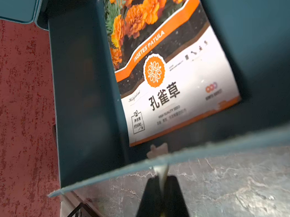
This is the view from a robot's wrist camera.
<question>Along the camera's optical axis, how much farther is the marigold bag at (164, 35) than the spot at (243, 34)?</question>
<answer>~4.0 centimeters.</answer>
<question>Looking at this photo, what's the depth of the spot at (268, 213)?</question>
<answer>~15.5 centimeters.</answer>
<question>If I drew a straight line from the spot at (146, 14) to the spot at (243, 34), how long would it be?</question>
<answer>~8.1 centimeters.</answer>
<question>I'm wondering how far the spot at (129, 211) is from the marigold bag at (164, 35).</question>
<answer>~28.8 centimeters.</answer>
<question>what's the real distance the spot at (200, 106) to the spot at (268, 213)</question>
<answer>~11.3 centimeters.</answer>
<question>In the actual world, the spot at (103, 201) is how far from the spot at (247, 195)?</question>
<answer>~31.3 centimeters.</answer>
<question>What's the distance to the spot at (129, 211) from the camera position?</question>
<answer>~32.9 centimeters.</answer>
